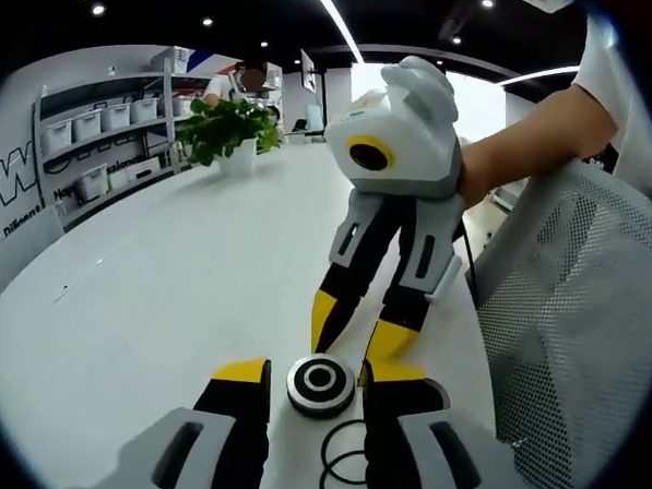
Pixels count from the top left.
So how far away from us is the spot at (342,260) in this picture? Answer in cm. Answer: I'd say 16.6cm.
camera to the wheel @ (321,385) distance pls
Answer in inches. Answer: Around 4.7in.
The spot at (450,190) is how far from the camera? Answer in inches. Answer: I'd say 4.8in.
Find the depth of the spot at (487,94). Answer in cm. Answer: 382.7cm or so.
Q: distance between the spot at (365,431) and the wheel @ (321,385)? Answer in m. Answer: Around 0.042m, point to point.
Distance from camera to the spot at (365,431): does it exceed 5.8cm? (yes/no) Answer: yes
